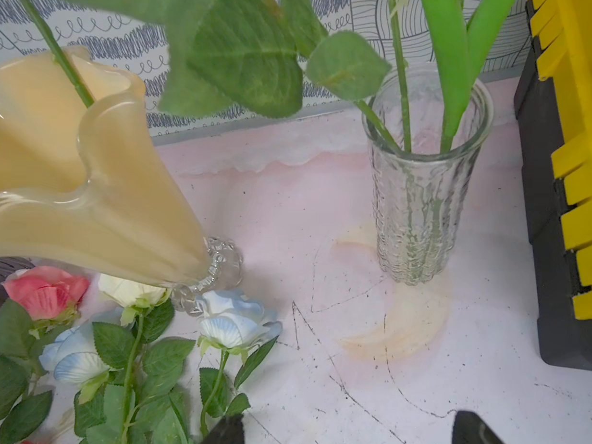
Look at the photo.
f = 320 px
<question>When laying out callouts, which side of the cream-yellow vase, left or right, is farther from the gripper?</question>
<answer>left</answer>
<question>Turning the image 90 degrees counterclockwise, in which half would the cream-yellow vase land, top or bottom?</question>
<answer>bottom</answer>
